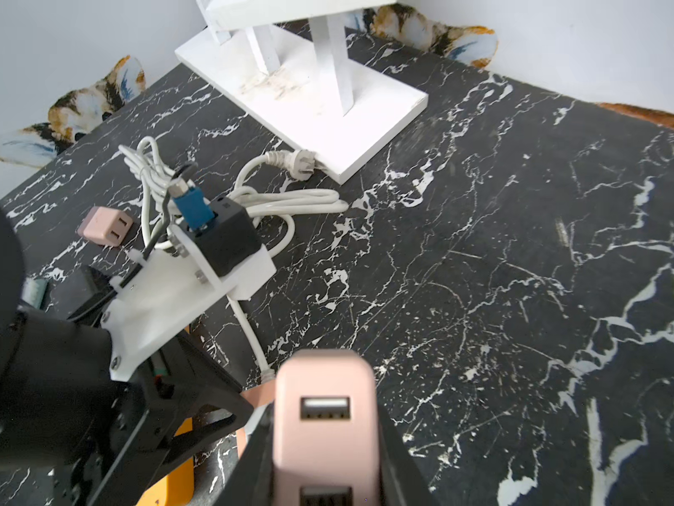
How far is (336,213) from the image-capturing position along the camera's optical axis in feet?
1.041

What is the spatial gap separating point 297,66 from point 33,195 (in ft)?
1.507

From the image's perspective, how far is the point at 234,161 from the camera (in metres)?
0.382

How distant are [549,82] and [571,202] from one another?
0.566ft

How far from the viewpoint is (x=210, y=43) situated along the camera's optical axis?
1.676 ft

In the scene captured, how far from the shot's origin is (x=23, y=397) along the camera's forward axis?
3.99 inches

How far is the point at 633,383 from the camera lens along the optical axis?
0.207 metres

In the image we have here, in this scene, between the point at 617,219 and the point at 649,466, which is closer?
the point at 649,466

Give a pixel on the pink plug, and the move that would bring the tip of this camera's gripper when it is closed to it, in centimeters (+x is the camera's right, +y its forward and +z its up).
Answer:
[324, 377], offset (-0.1, -2.1, 2.2)

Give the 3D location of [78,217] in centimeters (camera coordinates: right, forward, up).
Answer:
(-37.2, 39.6, 4.8)

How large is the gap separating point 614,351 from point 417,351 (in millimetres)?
142

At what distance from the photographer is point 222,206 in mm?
157

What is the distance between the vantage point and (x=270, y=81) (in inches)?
16.63

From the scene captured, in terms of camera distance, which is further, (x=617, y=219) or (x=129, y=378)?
(x=617, y=219)

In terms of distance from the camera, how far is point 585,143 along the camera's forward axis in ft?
0.987

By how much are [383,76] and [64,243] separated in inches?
19.03

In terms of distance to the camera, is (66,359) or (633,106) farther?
(633,106)

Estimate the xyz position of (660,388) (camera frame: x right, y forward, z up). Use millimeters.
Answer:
(225, 203, -88)
